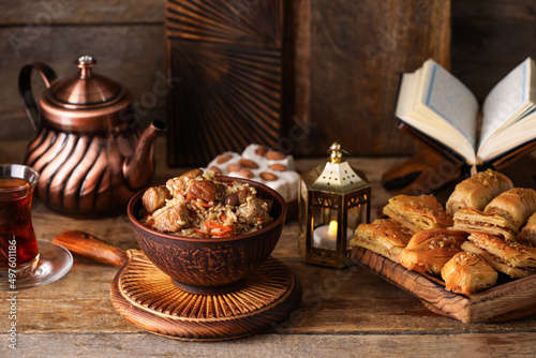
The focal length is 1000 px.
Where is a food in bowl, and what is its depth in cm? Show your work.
Position in the image: (205, 207)
Endpoints: (142, 203), (270, 209)
Size in pixels = √((270 - 142)² + (209 - 203)²) = 128 px
Actual size ≈ 13.9 cm
Distance from the camera = focal length · actual size / size in pixels = 1000 · 13.9 / 128 = 108.6 cm
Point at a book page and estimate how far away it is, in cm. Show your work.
Position in the image: (438, 110)
Endpoints: (404, 73), (475, 161)
Size in pixels = √((475 - 404)² + (161 - 73)²) = 113 px
Actual size ≈ 14.3 cm
Distance from the camera = focal length · actual size / size in pixels = 1000 · 14.3 / 113 = 126.5 cm
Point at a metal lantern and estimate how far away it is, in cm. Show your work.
Position in the image: (331, 209)
Endpoints: (323, 265), (340, 146)
Size in pixels = √((340 - 323)² + (265 - 146)²) = 120 px
Actual size ≈ 14.0 cm
Distance from the camera = focal length · actual size / size in pixels = 1000 · 14.0 / 120 = 116.7 cm
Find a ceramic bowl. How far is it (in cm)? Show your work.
Position in the image: (210, 252)
Endpoints: (147, 256), (278, 239)
Size in pixels = √((278 - 147)² + (256 - 239)²) = 132 px
Actual size ≈ 13.7 cm
Distance from the camera = focal length · actual size / size in pixels = 1000 · 13.7 / 132 = 103.8 cm
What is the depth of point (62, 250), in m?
1.207
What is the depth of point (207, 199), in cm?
108.4
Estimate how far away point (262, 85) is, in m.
1.447
